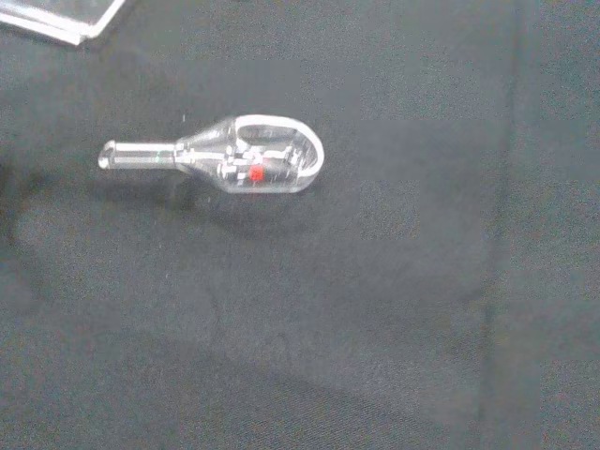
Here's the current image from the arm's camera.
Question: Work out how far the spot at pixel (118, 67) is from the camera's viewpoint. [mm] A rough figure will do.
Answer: 326

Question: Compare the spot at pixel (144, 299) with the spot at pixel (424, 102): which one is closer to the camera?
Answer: spot at pixel (144, 299)

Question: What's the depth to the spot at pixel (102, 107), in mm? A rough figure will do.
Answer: 309

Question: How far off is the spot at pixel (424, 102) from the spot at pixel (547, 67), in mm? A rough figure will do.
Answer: 99

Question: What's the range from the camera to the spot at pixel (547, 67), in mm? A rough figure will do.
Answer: 381

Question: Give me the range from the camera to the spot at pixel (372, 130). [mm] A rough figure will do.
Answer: 329

